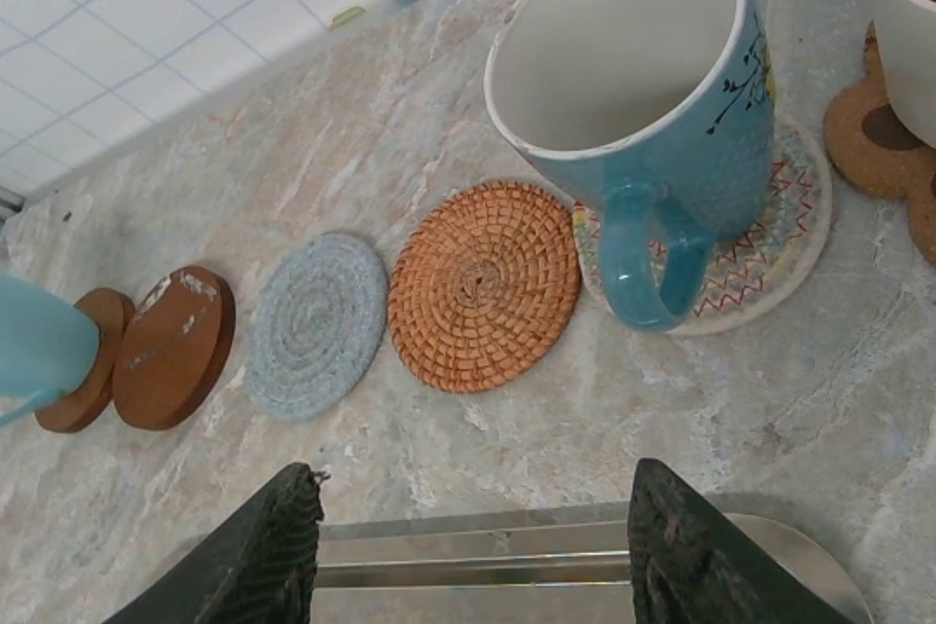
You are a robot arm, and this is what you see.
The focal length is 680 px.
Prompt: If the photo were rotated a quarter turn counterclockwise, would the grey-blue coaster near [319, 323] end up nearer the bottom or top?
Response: bottom

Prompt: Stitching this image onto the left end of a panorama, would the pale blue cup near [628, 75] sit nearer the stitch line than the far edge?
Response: yes

